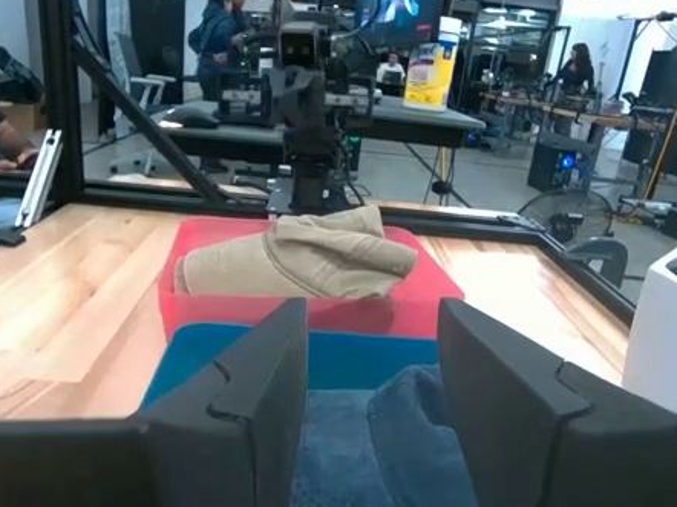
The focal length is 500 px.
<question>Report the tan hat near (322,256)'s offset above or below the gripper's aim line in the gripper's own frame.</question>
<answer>down 0.117 m</answer>
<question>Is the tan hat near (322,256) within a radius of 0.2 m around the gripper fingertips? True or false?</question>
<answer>false</answer>
